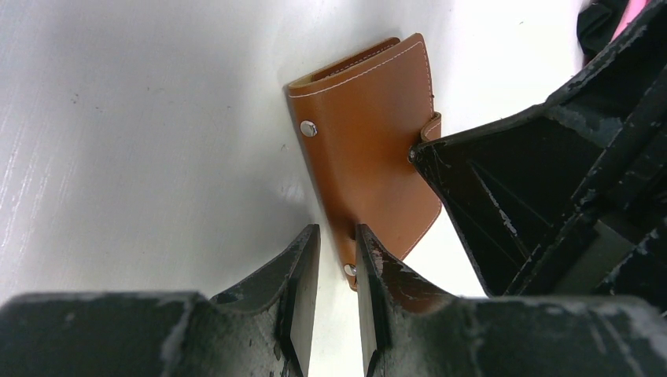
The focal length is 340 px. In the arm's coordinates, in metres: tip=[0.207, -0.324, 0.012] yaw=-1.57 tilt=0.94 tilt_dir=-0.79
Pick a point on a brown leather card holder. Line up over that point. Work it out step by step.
Brown leather card holder: pixel (362, 100)
Going straight down, the gripper lands at: (334, 231)
Error right in the picture: about 0.009 m
Error up in the picture: about 0.056 m
Picture right, in the arm's axes = (cos(yaw), sin(yaw)) = (cos(-1.57), sin(-1.57)) = (0.001, -1.000)
Picture up, in the arm's axes = (-sin(yaw), cos(yaw)) = (1.000, 0.001)
Move = error right * picture right + error up * picture up = 0.009 * (0.001, -1.000) + 0.056 * (1.000, 0.001) = (0.056, -0.009) m
Target = tip + move = (0.207, -0.324) + (0.056, -0.009) = (0.263, -0.333) m
Length of the move = sqrt(0.056^2 + (-0.009)^2) = 0.057 m
Lined up before the move (within 0.02 m)? 0.057 >= 0.02, so no
